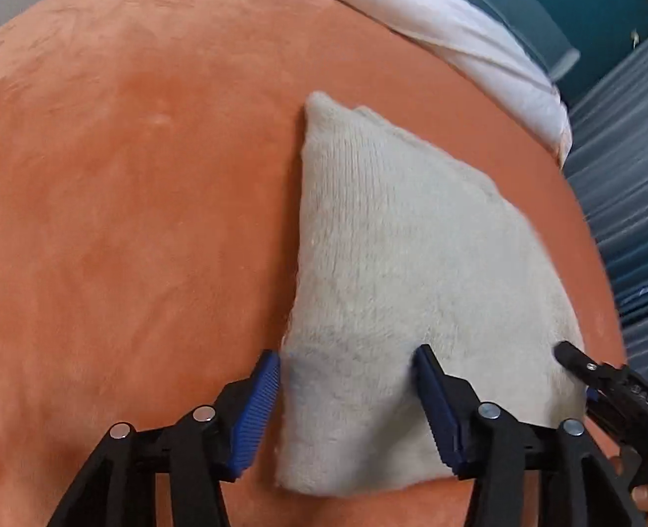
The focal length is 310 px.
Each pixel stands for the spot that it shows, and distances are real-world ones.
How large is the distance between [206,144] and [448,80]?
0.727 meters

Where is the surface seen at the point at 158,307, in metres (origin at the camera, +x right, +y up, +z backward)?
(-0.078, -0.020, -0.127)

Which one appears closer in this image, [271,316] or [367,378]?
[367,378]

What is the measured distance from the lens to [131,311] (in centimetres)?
11.9

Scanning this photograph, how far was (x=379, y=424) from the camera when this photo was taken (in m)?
0.121

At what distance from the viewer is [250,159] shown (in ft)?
0.636

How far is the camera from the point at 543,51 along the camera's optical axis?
46.04 inches

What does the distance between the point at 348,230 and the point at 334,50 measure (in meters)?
0.350

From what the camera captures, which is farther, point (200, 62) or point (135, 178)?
point (200, 62)

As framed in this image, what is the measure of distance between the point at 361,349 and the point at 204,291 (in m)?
0.081

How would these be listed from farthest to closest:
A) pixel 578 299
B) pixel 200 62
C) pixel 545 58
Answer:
pixel 545 58, pixel 578 299, pixel 200 62

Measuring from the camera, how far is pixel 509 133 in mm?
761

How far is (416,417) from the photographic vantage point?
126mm

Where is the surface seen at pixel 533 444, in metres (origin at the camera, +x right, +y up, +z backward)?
(0.061, -0.053, -0.061)

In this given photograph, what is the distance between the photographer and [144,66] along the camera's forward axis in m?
0.180

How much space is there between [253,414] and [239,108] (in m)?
0.216

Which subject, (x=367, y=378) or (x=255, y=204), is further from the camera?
(x=255, y=204)

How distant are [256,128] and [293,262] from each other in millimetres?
112

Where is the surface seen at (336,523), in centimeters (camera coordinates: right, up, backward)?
(0.4, -13.6, -11.6)

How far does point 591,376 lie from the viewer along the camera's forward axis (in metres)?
0.163

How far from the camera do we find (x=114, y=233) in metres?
0.128

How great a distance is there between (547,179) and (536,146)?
424 mm

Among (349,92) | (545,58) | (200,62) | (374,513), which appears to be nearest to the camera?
(374,513)
